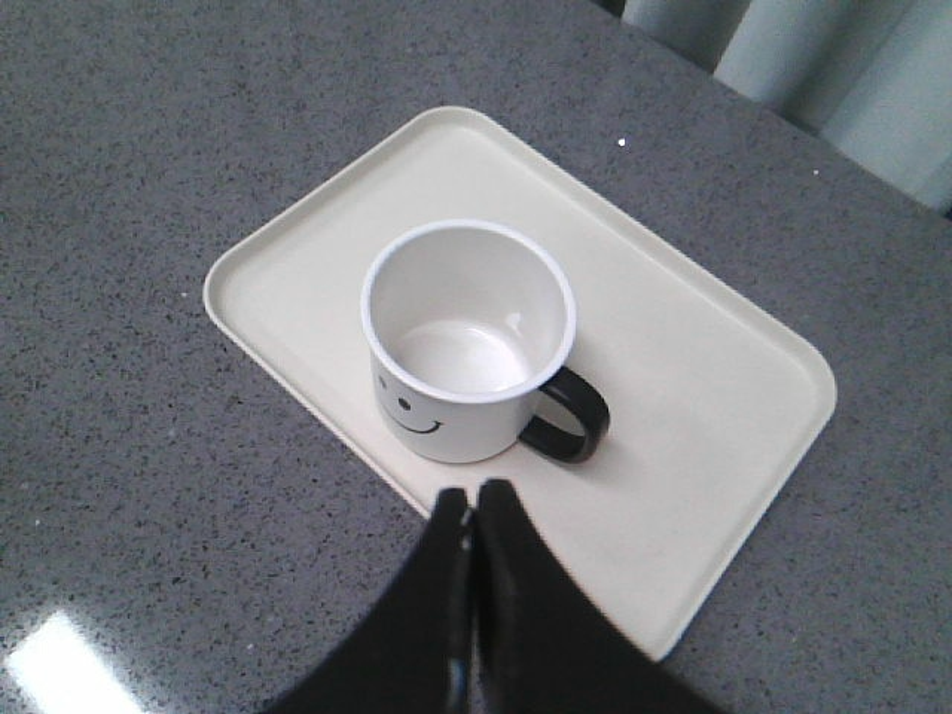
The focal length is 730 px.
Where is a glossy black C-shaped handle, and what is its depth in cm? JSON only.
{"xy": [567, 387], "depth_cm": 31.0}
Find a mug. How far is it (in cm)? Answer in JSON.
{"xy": [467, 308], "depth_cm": 38.8}
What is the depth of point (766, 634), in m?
0.345
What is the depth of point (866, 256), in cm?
46.7
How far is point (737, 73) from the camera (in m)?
0.530
